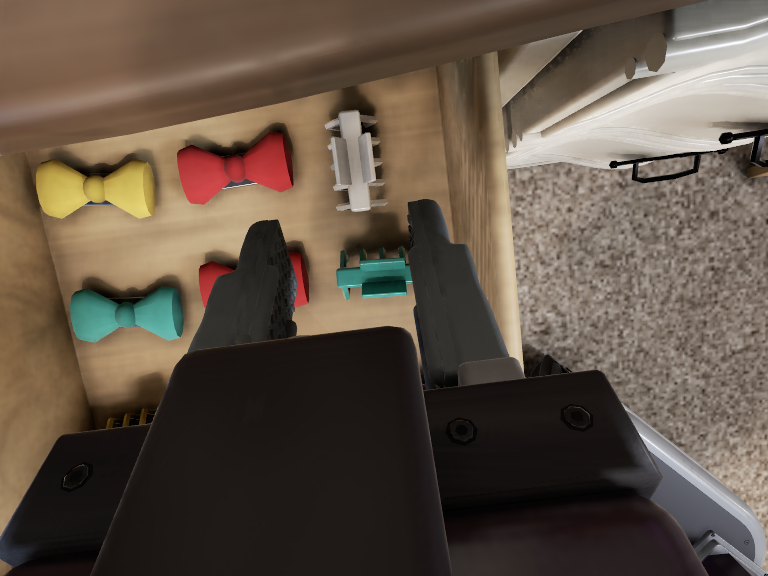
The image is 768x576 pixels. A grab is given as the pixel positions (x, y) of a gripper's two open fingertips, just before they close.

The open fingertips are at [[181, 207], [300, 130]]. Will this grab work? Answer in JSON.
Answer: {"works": true}

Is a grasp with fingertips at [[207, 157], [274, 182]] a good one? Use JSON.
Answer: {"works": false, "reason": "too_narrow"}

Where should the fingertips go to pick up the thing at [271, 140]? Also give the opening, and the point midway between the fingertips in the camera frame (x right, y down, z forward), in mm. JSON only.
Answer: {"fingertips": [[233, 134], [248, 205]], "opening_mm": 43, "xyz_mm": [-88, -73, 271]}

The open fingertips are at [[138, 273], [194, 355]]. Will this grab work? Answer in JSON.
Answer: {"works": true}

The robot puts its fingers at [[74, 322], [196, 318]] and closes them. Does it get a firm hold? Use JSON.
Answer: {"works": false, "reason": "blocked"}

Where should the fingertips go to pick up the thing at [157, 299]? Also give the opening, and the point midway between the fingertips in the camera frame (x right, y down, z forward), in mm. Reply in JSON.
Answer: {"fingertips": [[130, 278], [137, 342]], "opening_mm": 43, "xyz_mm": [-163, 15, 286]}

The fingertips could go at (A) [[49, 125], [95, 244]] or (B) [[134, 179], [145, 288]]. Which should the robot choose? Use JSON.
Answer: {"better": "A", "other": "finger_hits_object"}

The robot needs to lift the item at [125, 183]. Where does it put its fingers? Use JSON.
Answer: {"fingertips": [[101, 156], [108, 223]]}

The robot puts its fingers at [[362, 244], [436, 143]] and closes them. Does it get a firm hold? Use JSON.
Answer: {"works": false, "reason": "slips"}

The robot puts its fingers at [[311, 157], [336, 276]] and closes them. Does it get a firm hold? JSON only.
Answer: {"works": false, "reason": "slips"}

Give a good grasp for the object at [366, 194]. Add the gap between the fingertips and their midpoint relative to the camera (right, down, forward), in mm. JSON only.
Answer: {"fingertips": [[320, 169], [401, 159]], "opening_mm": 49, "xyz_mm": [-14, -75, 265]}

